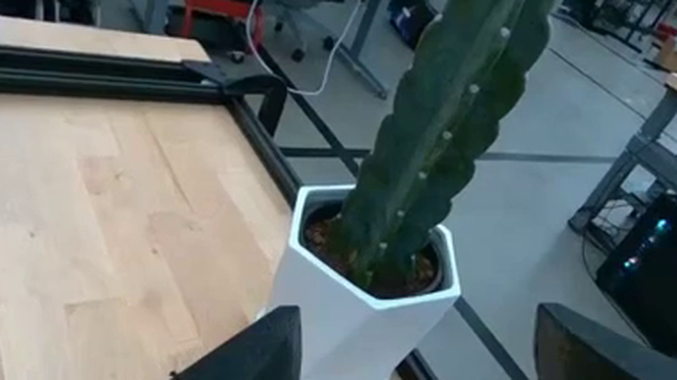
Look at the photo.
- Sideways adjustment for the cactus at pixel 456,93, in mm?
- Estimate: 45 millimeters to the right.
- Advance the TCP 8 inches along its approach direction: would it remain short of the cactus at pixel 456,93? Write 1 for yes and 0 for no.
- 1
